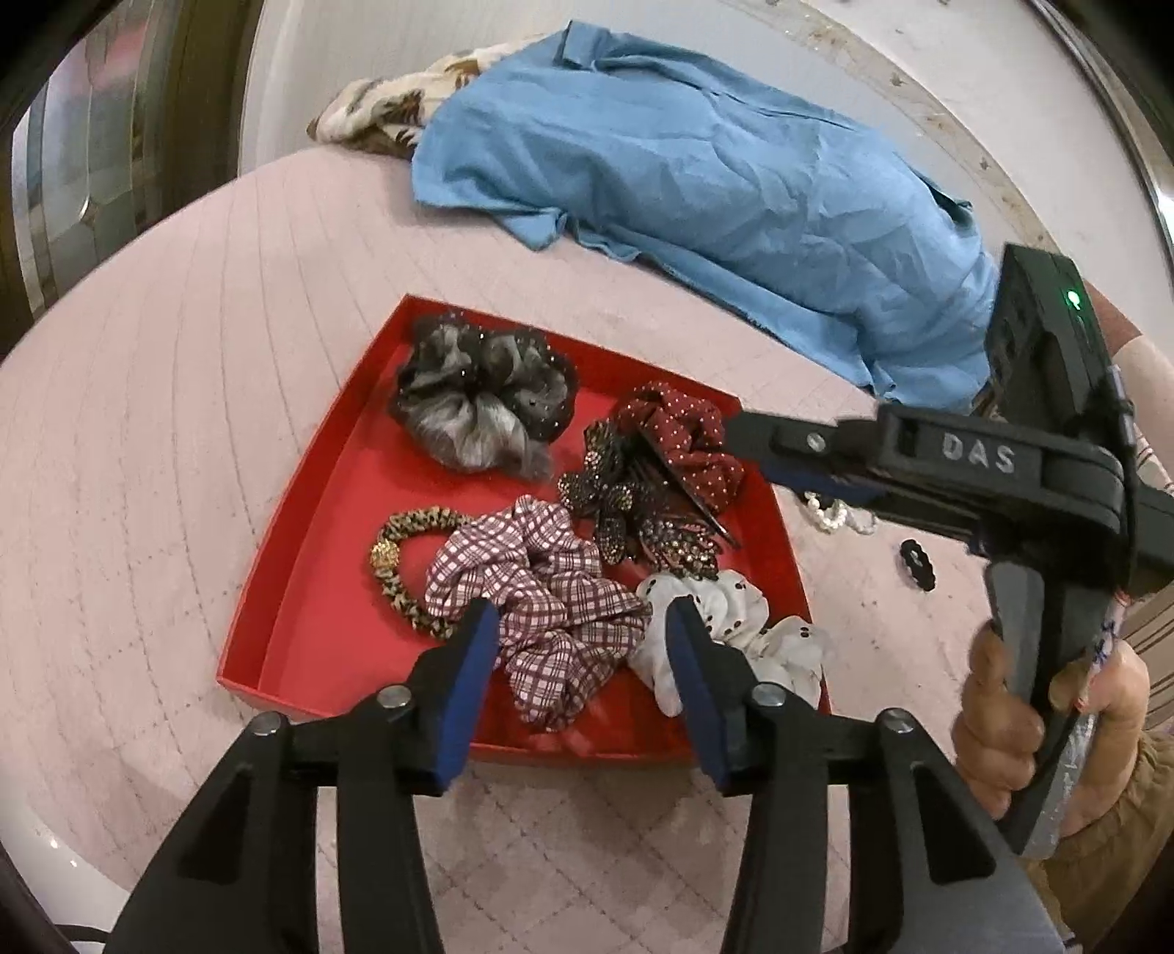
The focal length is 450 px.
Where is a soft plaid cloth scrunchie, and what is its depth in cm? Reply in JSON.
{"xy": [544, 610], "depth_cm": 14.5}
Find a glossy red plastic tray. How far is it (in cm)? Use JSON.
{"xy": [309, 558], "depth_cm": 15.8}
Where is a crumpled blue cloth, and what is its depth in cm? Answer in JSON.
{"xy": [698, 184], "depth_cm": 44.5}
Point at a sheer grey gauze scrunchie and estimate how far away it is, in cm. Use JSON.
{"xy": [478, 397], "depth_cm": 20.6}
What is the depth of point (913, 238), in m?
0.448
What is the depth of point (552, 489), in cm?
23.0
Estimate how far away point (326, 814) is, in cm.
10.7
